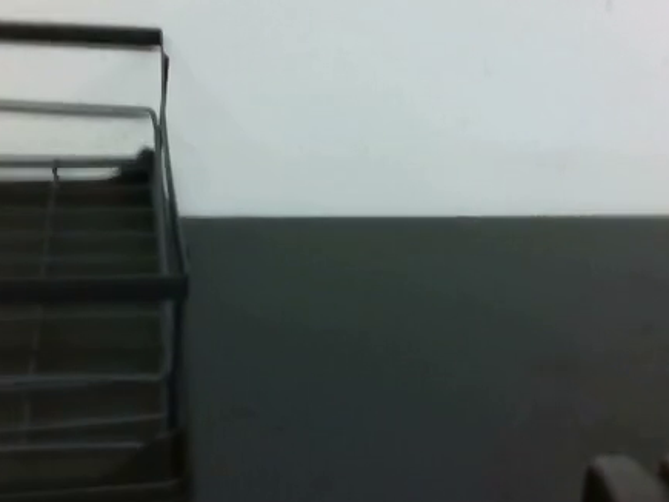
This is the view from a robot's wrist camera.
> At what distance from the camera does the rack at x=23, y=301 appear?
[1] 36cm
[2] 25cm
[3] 17cm
1
> What's the distance from my viewpoint to point x=145, y=139?
[1] 68cm
[2] 32cm
[3] 98cm
[4] 47cm
1
> Need depth of point x=452, y=481 from the camera.
[1] 48cm
[2] 23cm
1
> What is the depth separation between point x=45, y=396 and point x=279, y=51, the farther of the two?
[1] 17cm
[2] 35cm
1
